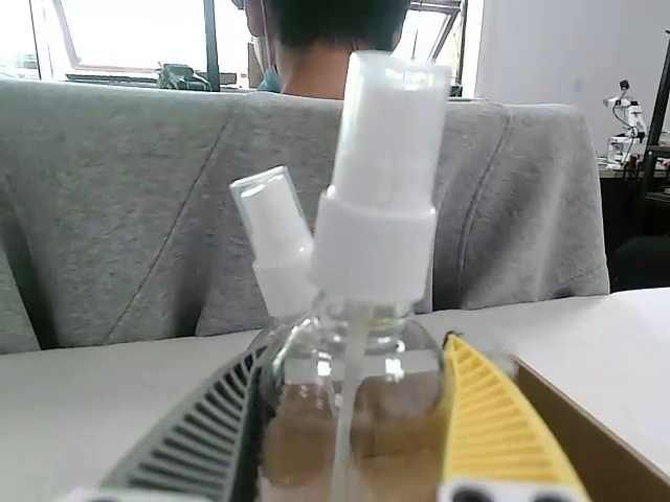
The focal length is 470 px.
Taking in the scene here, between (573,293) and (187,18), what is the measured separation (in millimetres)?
2716

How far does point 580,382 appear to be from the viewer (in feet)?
1.012

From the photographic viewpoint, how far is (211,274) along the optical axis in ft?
1.187

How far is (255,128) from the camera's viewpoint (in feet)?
1.071

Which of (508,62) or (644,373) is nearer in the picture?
(644,373)

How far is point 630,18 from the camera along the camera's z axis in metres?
2.813

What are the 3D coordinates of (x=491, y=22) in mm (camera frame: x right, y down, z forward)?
(905, -1350, 2770)

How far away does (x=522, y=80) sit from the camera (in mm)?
2871

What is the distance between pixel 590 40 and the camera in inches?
111.66

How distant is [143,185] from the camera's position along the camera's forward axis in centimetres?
33.2

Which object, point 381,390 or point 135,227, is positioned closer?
point 381,390

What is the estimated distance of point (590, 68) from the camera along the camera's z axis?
2885 mm

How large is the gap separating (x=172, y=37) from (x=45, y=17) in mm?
650

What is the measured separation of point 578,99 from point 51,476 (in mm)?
3326

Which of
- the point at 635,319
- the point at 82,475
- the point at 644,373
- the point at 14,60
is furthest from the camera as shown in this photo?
the point at 14,60

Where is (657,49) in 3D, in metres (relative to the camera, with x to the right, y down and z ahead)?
(1.966, -1.248, 2.875)

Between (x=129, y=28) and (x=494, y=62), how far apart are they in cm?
208.6

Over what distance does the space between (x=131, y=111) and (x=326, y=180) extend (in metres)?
0.139

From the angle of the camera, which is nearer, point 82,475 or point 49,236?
point 82,475

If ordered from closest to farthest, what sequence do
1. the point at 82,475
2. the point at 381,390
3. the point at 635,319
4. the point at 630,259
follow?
the point at 381,390, the point at 82,475, the point at 635,319, the point at 630,259

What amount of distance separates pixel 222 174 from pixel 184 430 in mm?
268

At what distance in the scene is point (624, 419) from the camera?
0.889 feet

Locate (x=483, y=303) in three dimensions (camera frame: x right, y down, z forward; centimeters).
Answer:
(13.5, 4.6, 43.5)
